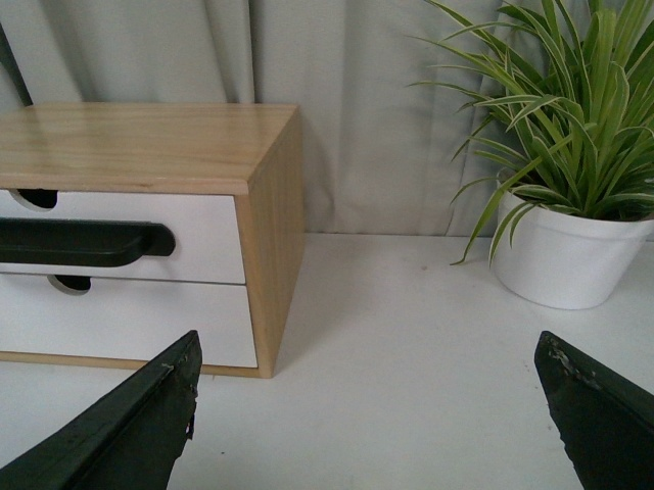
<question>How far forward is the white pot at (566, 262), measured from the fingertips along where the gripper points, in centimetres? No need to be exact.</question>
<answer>30 cm</answer>
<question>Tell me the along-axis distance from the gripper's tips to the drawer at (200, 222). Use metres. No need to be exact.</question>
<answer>0.20 m</answer>
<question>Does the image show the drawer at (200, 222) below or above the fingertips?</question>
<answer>above</answer>
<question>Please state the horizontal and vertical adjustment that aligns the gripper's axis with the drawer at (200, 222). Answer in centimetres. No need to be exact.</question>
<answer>10 cm left, 6 cm down</answer>
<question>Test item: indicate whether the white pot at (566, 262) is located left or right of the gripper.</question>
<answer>right</answer>
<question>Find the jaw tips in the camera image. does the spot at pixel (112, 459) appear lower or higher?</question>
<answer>lower</answer>
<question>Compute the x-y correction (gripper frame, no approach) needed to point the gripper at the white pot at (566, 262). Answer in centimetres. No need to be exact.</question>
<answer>25 cm right, 16 cm down</answer>
